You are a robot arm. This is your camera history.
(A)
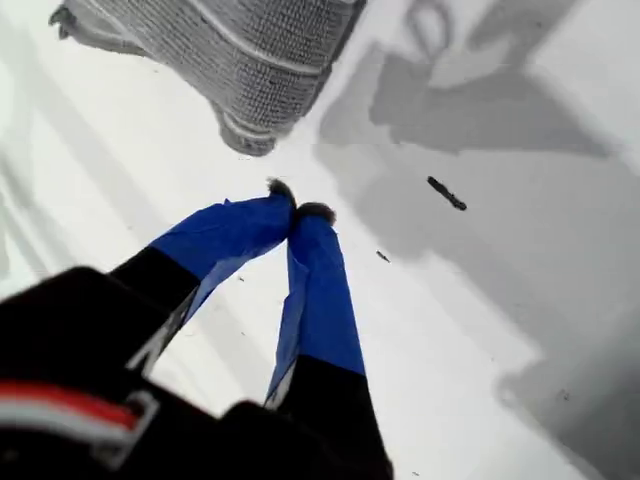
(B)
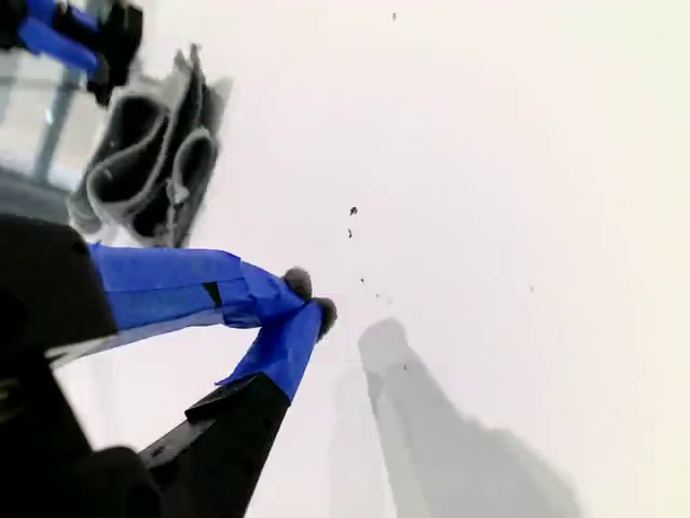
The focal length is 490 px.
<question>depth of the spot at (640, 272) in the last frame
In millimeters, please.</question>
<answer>~106 millimeters</answer>
